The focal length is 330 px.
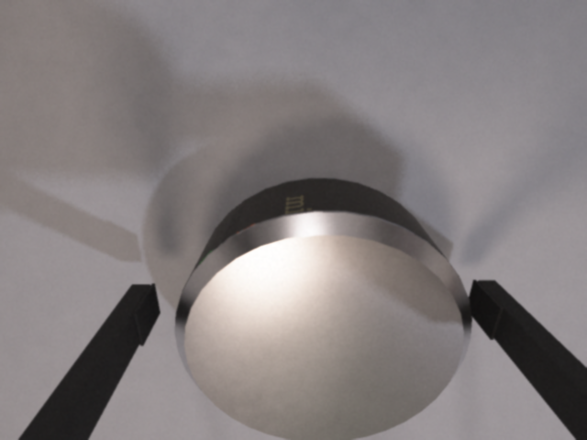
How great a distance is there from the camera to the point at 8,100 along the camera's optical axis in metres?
0.098

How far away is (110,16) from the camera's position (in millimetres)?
89

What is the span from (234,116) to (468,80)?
0.224ft

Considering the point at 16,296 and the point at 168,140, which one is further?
the point at 16,296

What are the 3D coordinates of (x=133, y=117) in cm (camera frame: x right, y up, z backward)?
(-4.8, 3.1, -10.0)

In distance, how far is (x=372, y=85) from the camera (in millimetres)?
95

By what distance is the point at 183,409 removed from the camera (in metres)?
0.156

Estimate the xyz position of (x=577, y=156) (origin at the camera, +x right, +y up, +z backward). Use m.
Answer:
(0.088, 0.020, -0.103)

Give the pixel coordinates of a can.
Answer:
(322, 313)

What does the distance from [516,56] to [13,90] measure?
0.144 meters

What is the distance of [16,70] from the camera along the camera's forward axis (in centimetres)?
9.5

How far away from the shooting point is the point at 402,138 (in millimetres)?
101

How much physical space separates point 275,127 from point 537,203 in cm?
9.0

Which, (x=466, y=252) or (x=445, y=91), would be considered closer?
(x=445, y=91)

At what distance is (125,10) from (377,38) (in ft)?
0.224

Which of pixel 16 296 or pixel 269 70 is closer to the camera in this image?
pixel 269 70

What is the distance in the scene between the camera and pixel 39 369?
0.479 feet

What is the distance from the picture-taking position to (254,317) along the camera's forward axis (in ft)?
0.285
